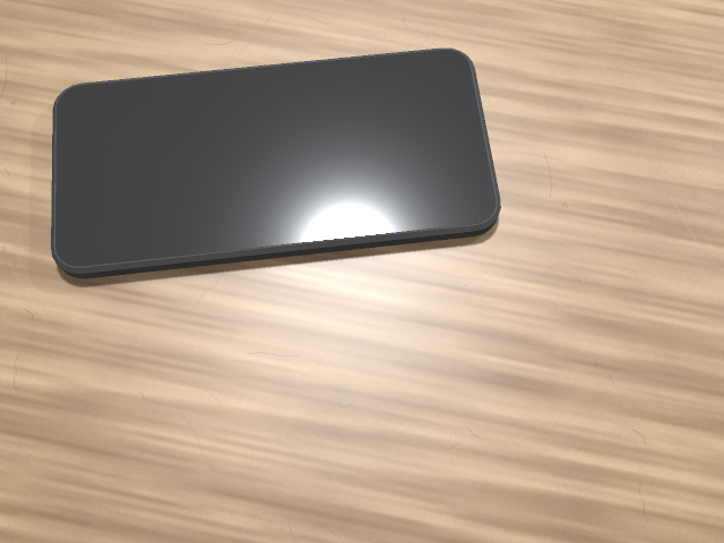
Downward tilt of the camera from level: 70°
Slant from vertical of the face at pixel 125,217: 90°
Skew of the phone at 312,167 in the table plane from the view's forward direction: 82°
